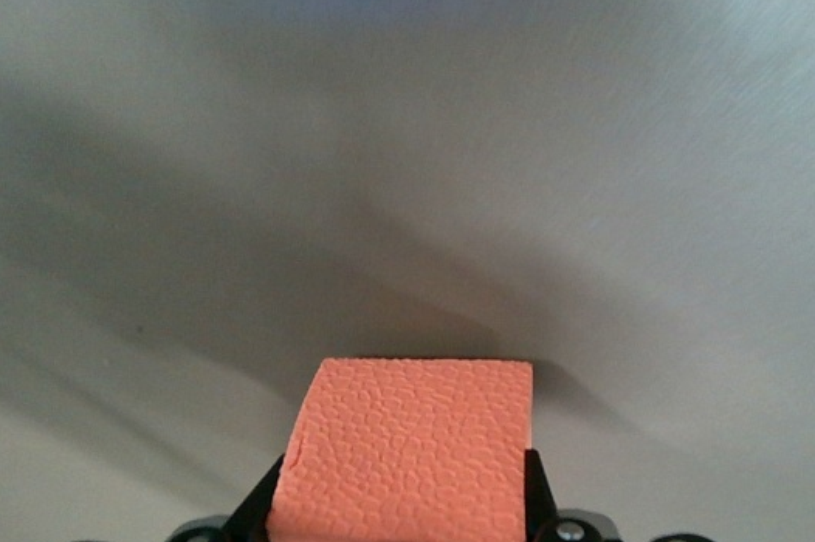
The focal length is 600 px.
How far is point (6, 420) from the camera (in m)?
0.21
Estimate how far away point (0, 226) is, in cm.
17.7
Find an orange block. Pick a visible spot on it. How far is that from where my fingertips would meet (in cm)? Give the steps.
Where the fingertips would meet: at (409, 486), depth ≈ 16.4 cm
Orange block: at (398, 514), depth ≈ 12.7 cm
Ahead = object depth − fingertip depth = 12.7 − 16.4 = -3.7 cm
Right of the fingertips ≈ 0.0 cm
Down from the fingertips ≈ -0.7 cm
Total distance = √(ahead² + right² + down²) = √((-3.7)² + 0.0² + (-0.7)²) = 3.8 cm
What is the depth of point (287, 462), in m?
0.14
